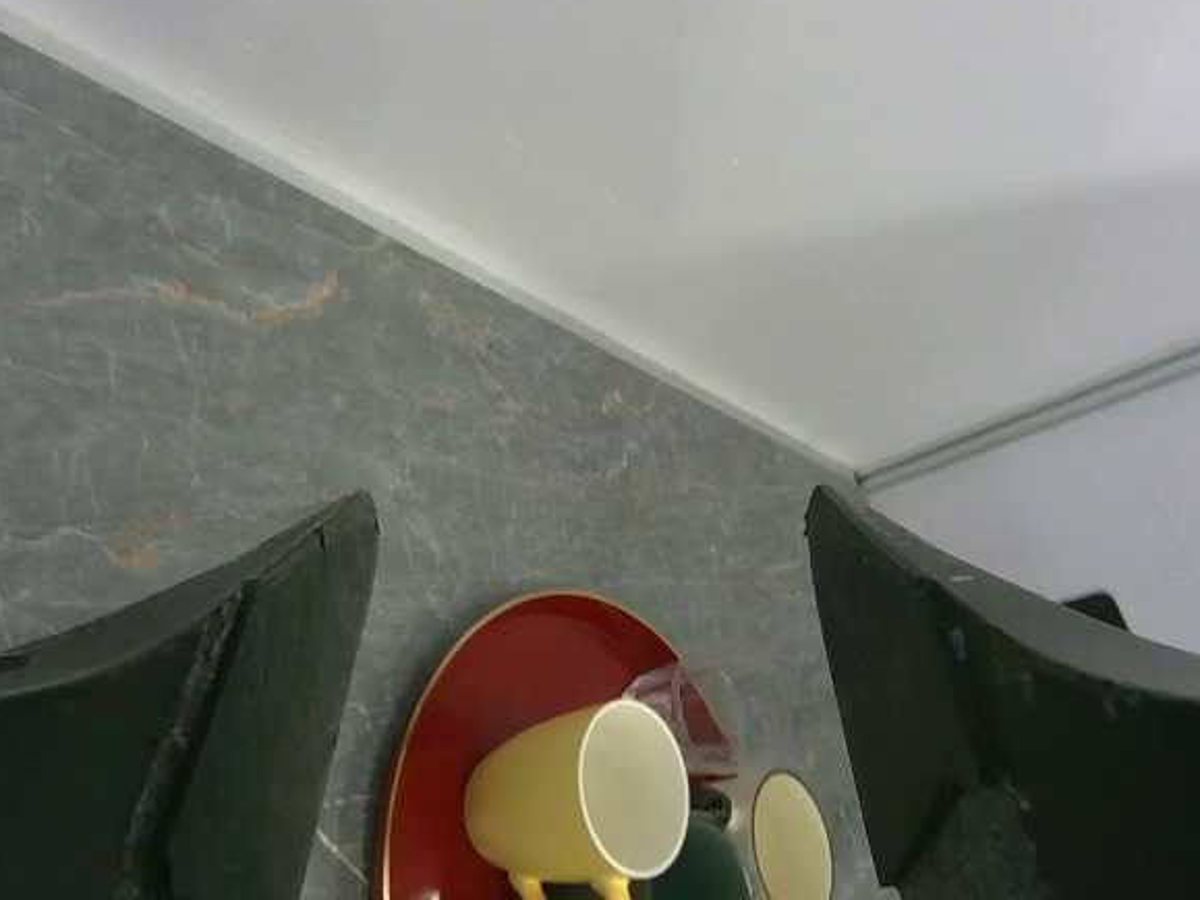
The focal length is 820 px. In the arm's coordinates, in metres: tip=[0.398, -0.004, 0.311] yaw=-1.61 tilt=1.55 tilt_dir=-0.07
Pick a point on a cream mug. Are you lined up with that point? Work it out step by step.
Cream mug: at (581, 801)
Going straight down, the gripper lands at: (68, 784)
Error right in the picture: about 0.187 m
Error up in the picture: about 0.005 m, after correcting for the viewing angle (in raw pixels, the point is below the landing spot)
Picture right, in the arm's axes = (cos(yaw), sin(yaw)) = (cos(-1.61), sin(-1.61)) = (-0.039, -0.999)
Picture up, in the arm's axes = (-sin(yaw), cos(yaw)) = (0.999, -0.039)
Move = error right * picture right + error up * picture up = 0.187 * (-0.039, -0.999) + 0.005 * (0.999, -0.039) = (-0.002, -0.187) m
New position = tip + move = (0.398, -0.004) + (-0.002, -0.187) = (0.396, -0.191) m
Distance to move = sqrt((-0.002)^2 + (-0.187)^2) = 0.187 m
Lined up (within 0.02 m)? 0.187 >= 0.02, so no
